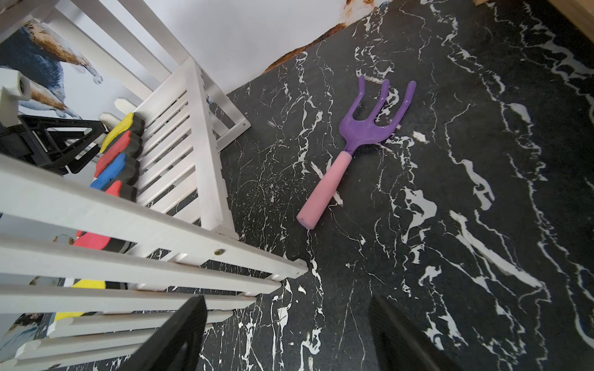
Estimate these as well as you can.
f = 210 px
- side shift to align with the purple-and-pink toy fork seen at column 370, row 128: Right 10.6 cm
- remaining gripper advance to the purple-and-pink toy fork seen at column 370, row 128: 21.7 cm
